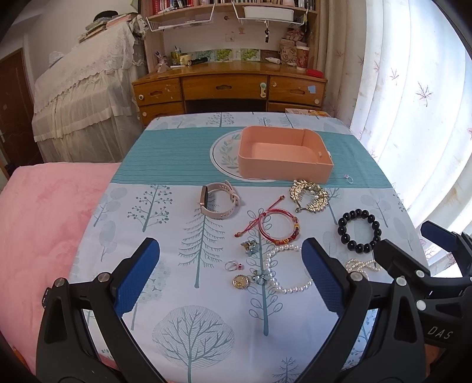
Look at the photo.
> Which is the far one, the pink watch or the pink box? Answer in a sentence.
As for the pink watch and the pink box, the farther away is the pink box.
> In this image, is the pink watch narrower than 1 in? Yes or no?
No.
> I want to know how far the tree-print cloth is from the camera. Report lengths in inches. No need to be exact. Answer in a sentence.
The image puts the tree-print cloth at a depth of 6 in.
